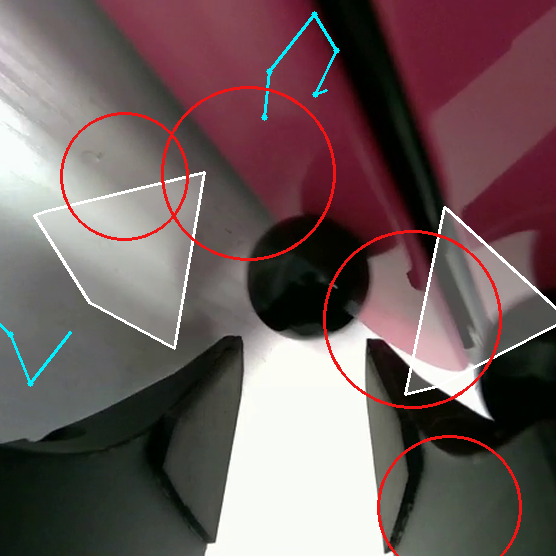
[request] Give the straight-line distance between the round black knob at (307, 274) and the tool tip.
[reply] about 2.3 in
